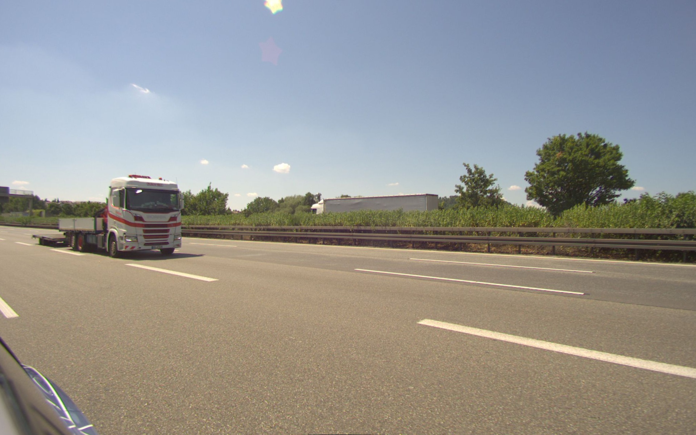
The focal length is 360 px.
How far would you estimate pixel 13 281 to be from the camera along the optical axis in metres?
9.77

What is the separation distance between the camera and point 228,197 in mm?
78012

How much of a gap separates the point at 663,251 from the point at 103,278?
1818 cm

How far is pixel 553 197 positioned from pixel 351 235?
23403 mm

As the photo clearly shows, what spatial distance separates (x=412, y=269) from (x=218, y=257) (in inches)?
363

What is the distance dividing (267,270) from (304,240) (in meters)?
14.0

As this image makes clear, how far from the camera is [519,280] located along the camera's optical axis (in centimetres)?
917

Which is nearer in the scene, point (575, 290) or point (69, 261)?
point (575, 290)

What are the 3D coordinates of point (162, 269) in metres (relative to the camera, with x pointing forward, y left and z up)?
(12.22, 6.09, -1.75)

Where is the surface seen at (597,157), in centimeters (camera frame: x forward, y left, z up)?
(3284, -2315, 519)

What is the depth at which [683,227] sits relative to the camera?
12.6m

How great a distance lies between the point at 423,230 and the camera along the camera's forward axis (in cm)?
1870

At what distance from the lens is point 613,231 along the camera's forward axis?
13.6 metres

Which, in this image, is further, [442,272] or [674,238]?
[674,238]

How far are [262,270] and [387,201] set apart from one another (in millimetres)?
27612

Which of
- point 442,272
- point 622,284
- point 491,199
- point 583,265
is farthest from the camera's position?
point 491,199

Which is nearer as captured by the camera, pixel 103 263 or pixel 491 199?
pixel 103 263

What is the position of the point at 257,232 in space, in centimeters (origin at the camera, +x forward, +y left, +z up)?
(2789, 655, -120)

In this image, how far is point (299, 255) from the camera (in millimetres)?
17311

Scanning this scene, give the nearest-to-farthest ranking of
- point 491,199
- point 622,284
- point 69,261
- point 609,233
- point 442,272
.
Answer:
point 622,284 < point 442,272 < point 609,233 < point 69,261 < point 491,199

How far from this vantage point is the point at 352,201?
136ft

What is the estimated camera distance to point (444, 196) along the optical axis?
34.1 meters

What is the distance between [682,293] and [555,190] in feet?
100
